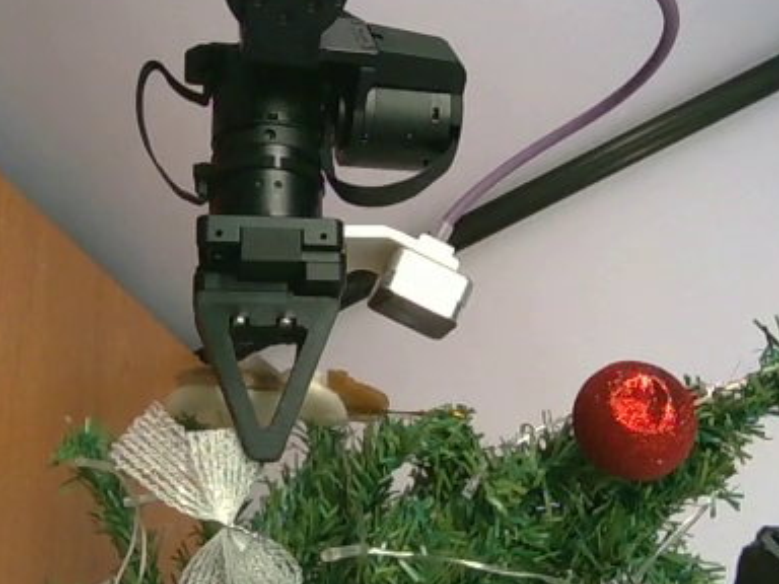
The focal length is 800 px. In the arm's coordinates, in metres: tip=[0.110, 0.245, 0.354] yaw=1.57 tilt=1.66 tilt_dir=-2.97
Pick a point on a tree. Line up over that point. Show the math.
Tree: pixel (510, 552)
Where the gripper would land: left of the picture
Error right in the picture ≈ 0.162 m
Error up in the picture ≈ 0.206 m
Picture right, in the arm's axes = (cos(yaw), sin(yaw)) = (cos(1.57), sin(1.57)) = (0.001, 1.000)
Picture up, in the arm's axes = (-sin(yaw), cos(yaw)) = (-1.000, 0.001)
Move = error right × picture right + error up × picture up = 0.162 × (0.001, 1.000) + 0.206 × (-1.000, 0.001) = (-0.206, 0.162) m
New position = tip + move = (0.110, 0.245) + (-0.206, 0.162) = (-0.096, 0.407) m
Length of the move = √((-0.206)² + 0.162²) = 0.262 m
Lined up already (within 0.02 m)? 0.262 ≥ 0.02, so no
